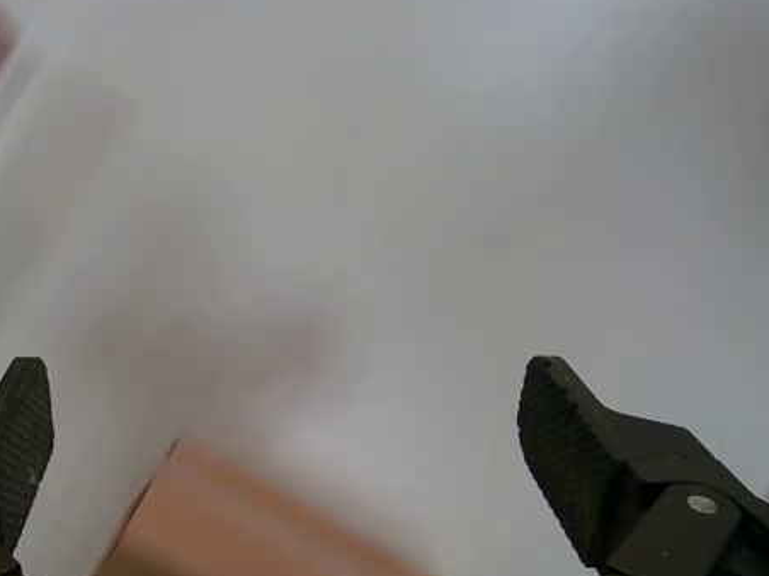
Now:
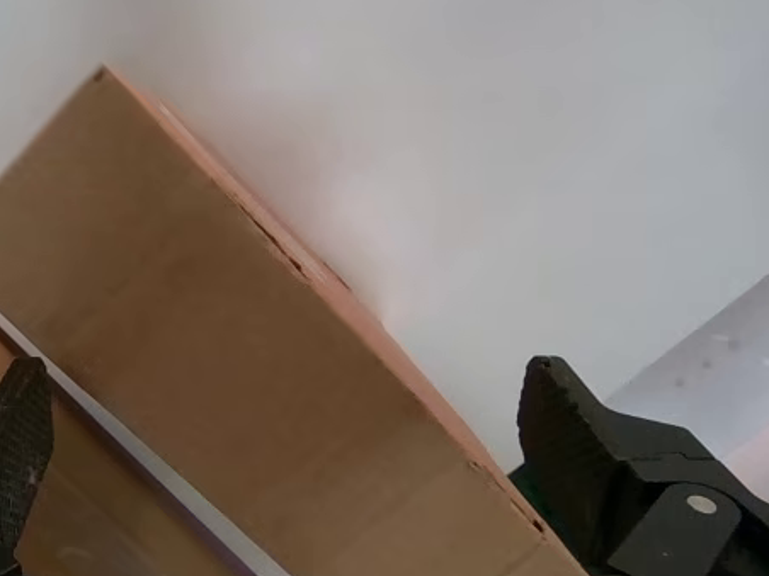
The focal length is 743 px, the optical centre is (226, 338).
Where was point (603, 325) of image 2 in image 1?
hidden
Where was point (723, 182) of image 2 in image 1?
[723, 353]
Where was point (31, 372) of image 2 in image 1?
on the gripper
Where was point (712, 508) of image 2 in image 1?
on the gripper
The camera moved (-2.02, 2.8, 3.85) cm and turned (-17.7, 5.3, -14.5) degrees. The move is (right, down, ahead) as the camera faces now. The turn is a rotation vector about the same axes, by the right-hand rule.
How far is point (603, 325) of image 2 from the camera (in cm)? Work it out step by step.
Same point in image 1: hidden, so can't triangulate
Depth by eye ≈ 43.0 cm
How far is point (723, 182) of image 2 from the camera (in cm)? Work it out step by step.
Same point in image 1: (723, 353)
Lens distortion: small
With the camera's turn undone = (723, 353) rotated by (17.7, -5.3, 14.5) degrees = (646, 239)
Parallax in x = 646 - 723 = -77 px
Pixels from centre = 646 - 226 = 420 px
Depth = (focal length * move right - pixels from centre * move ahead) / parallax = (743 * (-2.02) - 420 * 3.85) / (-77) = (-1500.86 - 1617) / (-77) = -3117.86 / (-77) = 40.5 cm
